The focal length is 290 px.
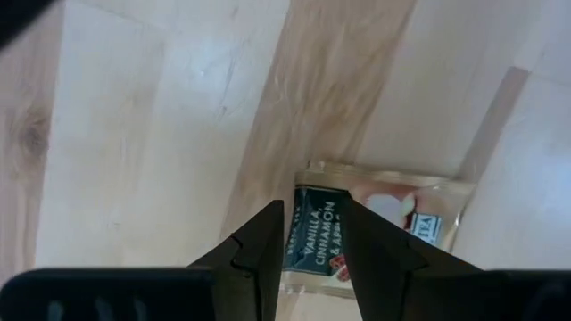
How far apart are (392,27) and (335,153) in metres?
0.055

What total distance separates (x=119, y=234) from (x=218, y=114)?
78mm

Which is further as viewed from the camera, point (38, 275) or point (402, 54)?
point (402, 54)

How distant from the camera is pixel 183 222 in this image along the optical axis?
0.137m

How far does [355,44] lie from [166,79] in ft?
0.260

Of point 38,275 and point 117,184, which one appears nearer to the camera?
point 38,275

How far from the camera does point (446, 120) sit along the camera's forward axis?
120 millimetres

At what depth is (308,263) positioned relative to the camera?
5.18 inches

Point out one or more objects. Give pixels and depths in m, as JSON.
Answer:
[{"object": "silver tea sachet", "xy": [316, 230], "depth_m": 0.129}]

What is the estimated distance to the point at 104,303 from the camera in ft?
0.115

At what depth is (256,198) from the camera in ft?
0.434

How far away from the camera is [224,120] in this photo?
0.124 meters

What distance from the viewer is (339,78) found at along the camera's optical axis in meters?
0.118

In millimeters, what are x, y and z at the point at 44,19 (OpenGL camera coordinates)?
(-100, 59, -118)

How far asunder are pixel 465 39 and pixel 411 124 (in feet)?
0.123

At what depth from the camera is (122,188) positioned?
135 millimetres

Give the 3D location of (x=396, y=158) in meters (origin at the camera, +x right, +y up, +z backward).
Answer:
(0.047, 0.002, -0.125)

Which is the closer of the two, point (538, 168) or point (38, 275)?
point (38, 275)
